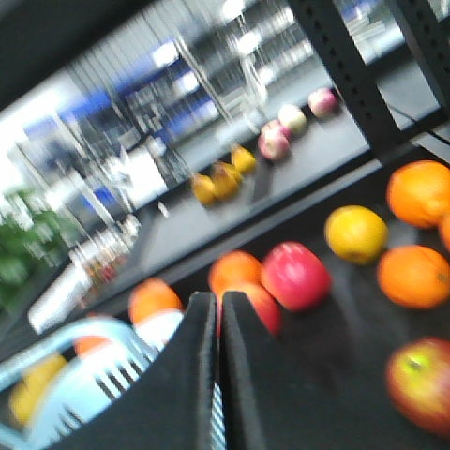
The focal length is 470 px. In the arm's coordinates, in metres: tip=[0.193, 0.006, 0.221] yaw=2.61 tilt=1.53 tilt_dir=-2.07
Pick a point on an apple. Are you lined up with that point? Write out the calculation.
Apple: at (437, 386)
Spot straight below the gripper: below the picture
Error right in the picture ≈ 0.043 m
Error up in the picture ≈ 0.185 m
Picture right, in the arm's axes = (cos(yaw), sin(yaw)) = (cos(2.61), sin(2.61)) = (-0.862, 0.507)
Picture up, in the arm's axes = (-sin(yaw), cos(yaw)) = (-0.507, -0.862)
Move = error right * picture right + error up * picture up = 0.043 * (-0.862, 0.507) + 0.185 * (-0.507, -0.862) = (-0.131, -0.138) m
Goal = tip + move = (0.193, 0.006) + (-0.131, -0.138) = (0.062, -0.132) m
Length of the move = sqrt((-0.131)^2 + (-0.138)^2) = 0.190 m
Lined up (within 0.02 m)? 0.190 >= 0.02, so no
